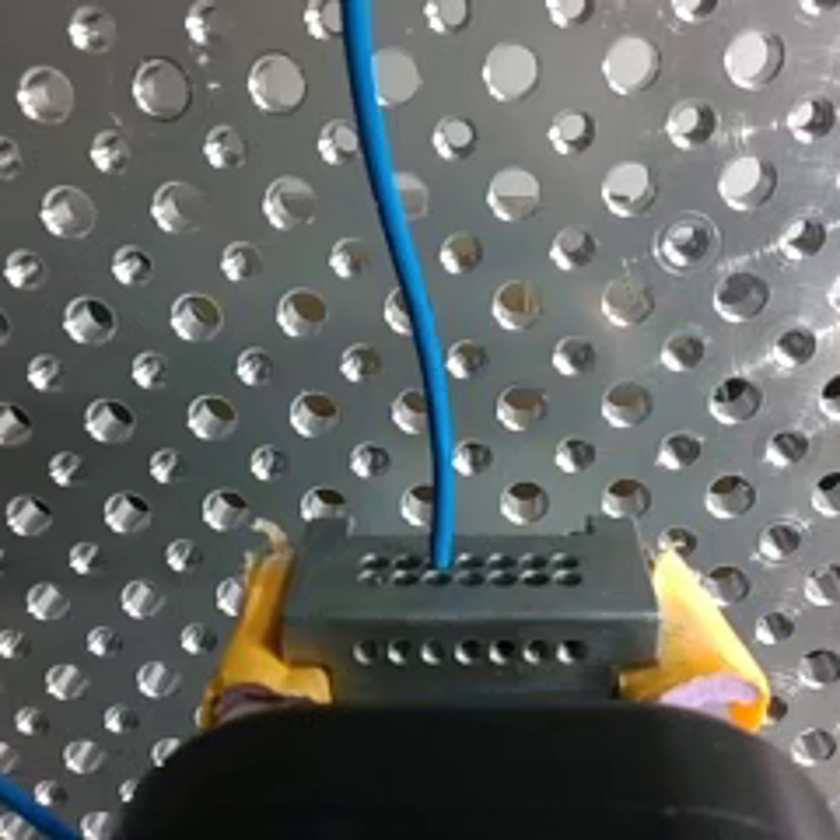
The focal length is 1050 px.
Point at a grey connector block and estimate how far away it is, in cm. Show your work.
Position in the image: (523, 624)
Edges: (285, 610), (656, 610)
Size in the image = 656 - 285 = 371 px
True size ≈ 4.3 cm
Depth = focal length * true size / size in the image = 1050 * 4.3 / 371 = 12.2 cm
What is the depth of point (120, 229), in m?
0.19
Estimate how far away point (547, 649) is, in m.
0.12
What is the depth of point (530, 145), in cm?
18.3
